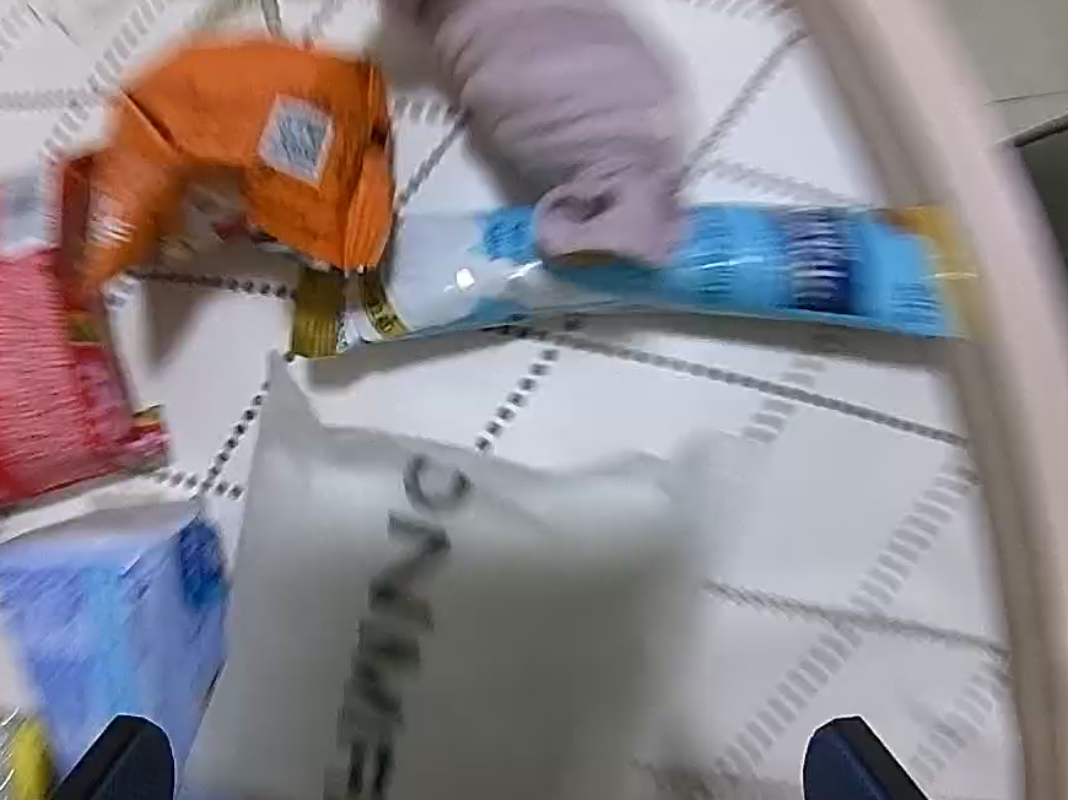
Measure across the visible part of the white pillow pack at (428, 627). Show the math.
Physical span ~ 11.6 cm
Edges: (233, 587), (666, 676)
Apparent span = sqrt((666 - 233)**2 + (676 - 587)**2) = 442 px
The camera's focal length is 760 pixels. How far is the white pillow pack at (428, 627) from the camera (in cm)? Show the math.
Distance = focal length * physical span / apparent span = 760 * 11.6 / 442 = 19.9 cm
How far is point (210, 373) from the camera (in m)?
0.190
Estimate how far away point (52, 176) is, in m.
0.181
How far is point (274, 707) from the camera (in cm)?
19.1
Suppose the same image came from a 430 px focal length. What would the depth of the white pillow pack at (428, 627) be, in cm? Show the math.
Distance = focal length * physical span / apparent span = 430 * 11.6 / 442 = 11.3 cm
